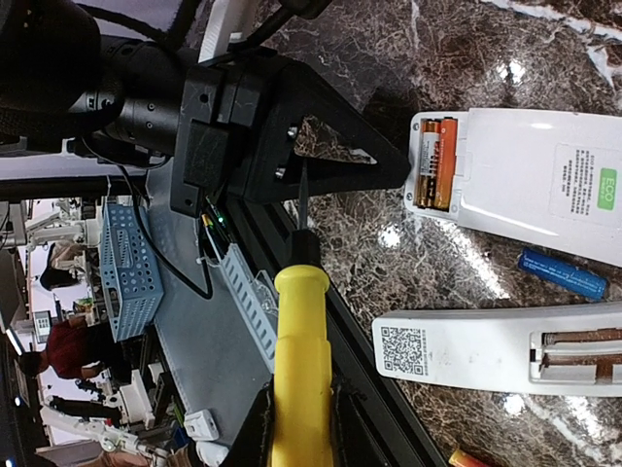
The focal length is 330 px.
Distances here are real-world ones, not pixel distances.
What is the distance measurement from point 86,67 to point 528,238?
19.2cm

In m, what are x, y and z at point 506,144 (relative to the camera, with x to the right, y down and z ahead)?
(0.085, -0.037, 0.117)

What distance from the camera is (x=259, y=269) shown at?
0.302m

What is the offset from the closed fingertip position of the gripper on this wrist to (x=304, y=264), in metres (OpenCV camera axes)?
(0.001, -0.042, 0.019)

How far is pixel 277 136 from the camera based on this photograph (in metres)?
0.138

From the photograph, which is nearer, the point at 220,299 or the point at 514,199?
the point at 514,199

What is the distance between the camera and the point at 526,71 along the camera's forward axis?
0.117 metres

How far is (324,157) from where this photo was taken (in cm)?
22.6

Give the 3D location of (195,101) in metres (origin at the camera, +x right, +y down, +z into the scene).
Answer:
(-0.037, -0.046, 0.107)

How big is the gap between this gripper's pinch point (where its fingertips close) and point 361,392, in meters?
0.139

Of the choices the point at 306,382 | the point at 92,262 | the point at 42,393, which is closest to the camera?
the point at 306,382

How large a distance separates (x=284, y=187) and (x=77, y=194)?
569 mm

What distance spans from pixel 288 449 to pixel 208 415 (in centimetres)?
45.0

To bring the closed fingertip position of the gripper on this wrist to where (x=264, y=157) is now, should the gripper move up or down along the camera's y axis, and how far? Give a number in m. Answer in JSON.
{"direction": "up", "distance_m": 0.086}

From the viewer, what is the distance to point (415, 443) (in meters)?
0.177

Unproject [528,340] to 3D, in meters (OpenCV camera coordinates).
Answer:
(0.093, 0.043, 0.110)

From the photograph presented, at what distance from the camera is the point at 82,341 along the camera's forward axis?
2.210 m

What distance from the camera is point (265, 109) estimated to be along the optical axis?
0.419ft

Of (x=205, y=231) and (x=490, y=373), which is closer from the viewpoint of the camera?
(x=490, y=373)

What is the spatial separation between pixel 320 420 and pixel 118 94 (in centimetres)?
14.8

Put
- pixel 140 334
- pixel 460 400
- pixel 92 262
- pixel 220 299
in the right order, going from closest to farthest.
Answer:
pixel 460 400 < pixel 220 299 < pixel 140 334 < pixel 92 262

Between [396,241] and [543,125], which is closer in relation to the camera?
[543,125]

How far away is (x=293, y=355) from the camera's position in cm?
9.0

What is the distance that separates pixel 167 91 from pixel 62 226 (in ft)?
3.824

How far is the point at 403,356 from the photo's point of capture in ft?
0.525

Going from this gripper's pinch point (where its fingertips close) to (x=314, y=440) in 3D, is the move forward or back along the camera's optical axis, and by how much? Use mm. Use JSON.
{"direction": "back", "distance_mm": 23}

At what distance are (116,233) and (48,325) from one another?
3.044 m
